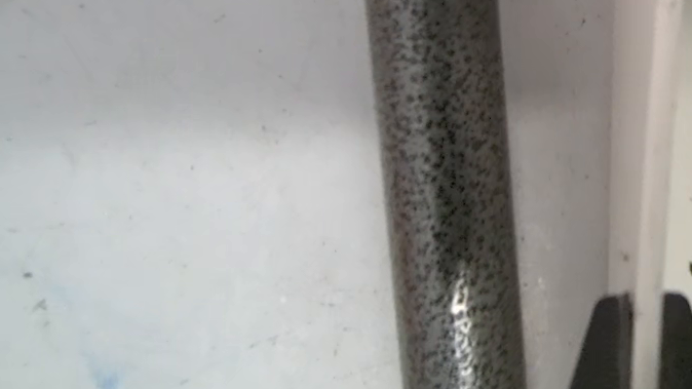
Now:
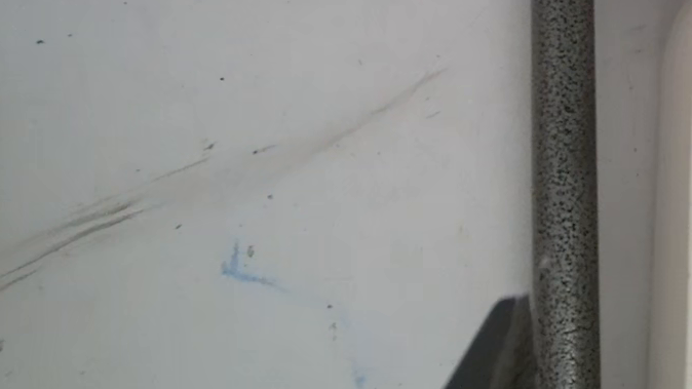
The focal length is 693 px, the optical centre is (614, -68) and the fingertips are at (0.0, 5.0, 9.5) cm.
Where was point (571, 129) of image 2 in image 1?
out of view
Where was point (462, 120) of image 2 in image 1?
out of view
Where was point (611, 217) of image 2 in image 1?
[537, 104]
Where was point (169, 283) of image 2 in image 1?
out of view
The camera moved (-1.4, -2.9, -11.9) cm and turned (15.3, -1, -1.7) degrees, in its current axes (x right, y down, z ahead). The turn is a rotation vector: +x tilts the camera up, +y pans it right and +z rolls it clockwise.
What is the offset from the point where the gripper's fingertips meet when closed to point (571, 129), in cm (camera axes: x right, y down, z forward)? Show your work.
In image 1: out of view, so can't triangulate
Depth: about 22.5 cm
Right of the camera: about -1.4 cm
Down from the camera: about 6.0 cm
From the fingertips = (right, down, depth) - fingertips = (-1.4, 6.0, 22.5) - (0.0, 5.0, 9.5) = (-1.4, 1.0, 13.0) cm
Is that point where the fingertips would close? no
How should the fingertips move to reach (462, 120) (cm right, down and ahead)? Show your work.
In image 1: out of view, so can't triangulate
Depth: about 24.4 cm
Right of the camera: about -5.4 cm
Down from the camera: about 6.2 cm
From the fingertips = (right, down, depth) - fingertips = (-5.4, 6.2, 24.4) - (0.0, 5.0, 9.5) = (-5.4, 1.2, 14.9) cm
Is that point where the fingertips would close? no
